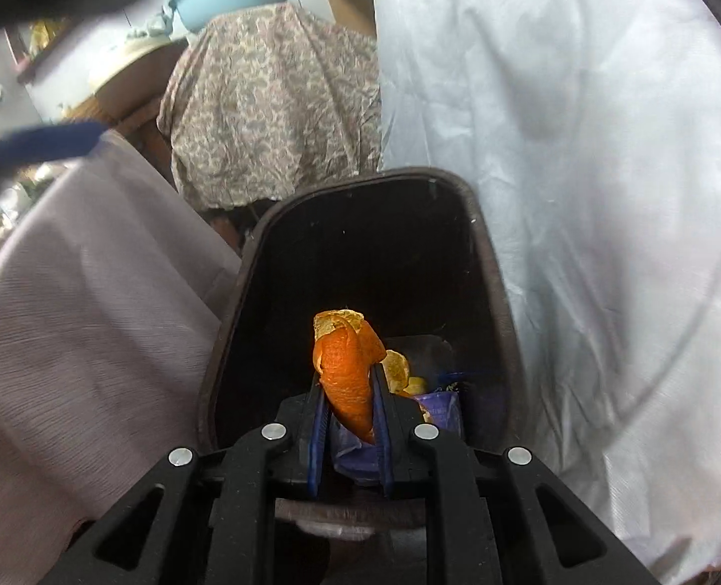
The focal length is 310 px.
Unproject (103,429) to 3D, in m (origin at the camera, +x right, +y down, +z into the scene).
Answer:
(-0.162, 0.087, 0.127)

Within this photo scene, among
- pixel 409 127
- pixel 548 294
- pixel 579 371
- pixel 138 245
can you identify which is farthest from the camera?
pixel 409 127

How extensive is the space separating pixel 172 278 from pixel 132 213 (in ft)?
0.253

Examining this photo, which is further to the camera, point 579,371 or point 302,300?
point 302,300

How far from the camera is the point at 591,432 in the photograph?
0.435 feet

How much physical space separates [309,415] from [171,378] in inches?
7.31

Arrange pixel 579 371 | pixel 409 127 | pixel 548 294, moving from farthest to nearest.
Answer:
pixel 409 127
pixel 548 294
pixel 579 371

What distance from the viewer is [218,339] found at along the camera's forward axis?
0.222m

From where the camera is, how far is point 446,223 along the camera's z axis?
0.972 ft

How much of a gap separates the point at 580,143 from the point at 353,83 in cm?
65.3

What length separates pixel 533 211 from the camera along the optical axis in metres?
0.195

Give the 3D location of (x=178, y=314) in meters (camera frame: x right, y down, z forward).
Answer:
(-0.165, 0.020, 0.242)

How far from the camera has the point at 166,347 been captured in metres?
0.212

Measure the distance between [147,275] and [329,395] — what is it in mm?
217

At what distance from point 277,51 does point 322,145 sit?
0.895 feet

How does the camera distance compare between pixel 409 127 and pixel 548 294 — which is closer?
pixel 548 294

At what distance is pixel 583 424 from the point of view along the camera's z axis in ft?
0.474

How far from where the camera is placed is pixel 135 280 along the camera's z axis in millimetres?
200

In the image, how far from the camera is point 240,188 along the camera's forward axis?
28.83 inches

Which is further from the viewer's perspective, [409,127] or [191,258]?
[409,127]

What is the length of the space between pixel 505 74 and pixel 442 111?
0.533ft

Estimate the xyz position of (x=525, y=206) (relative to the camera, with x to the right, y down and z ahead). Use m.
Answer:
(0.127, -0.066, 0.205)

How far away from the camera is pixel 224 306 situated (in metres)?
0.372
